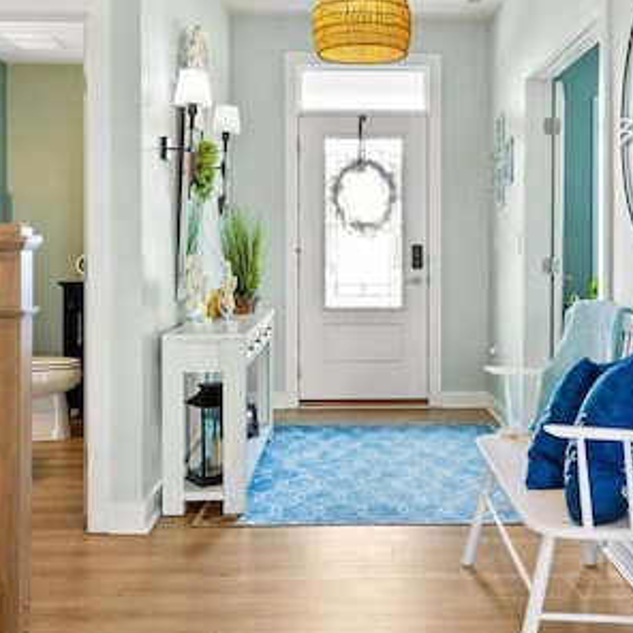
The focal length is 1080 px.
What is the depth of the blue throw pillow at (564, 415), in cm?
311.5
